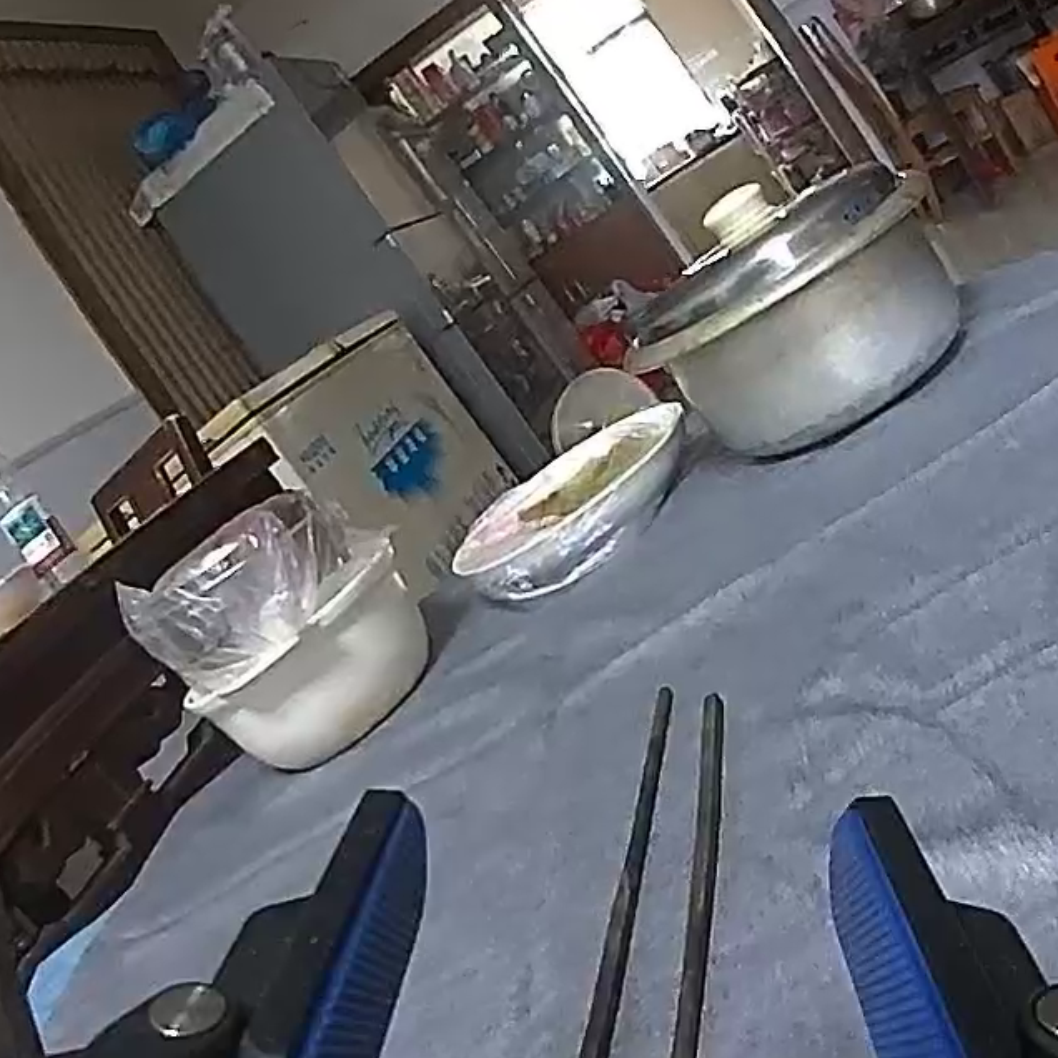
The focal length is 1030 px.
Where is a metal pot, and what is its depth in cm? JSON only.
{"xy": [787, 338], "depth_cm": 54.9}
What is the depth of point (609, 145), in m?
4.641
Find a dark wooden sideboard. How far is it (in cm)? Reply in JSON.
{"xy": [67, 706], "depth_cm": 73.2}
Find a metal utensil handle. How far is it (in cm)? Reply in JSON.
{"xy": [641, 832], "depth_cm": 35.2}
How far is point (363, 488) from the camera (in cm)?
213.7
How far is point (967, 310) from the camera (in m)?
0.633
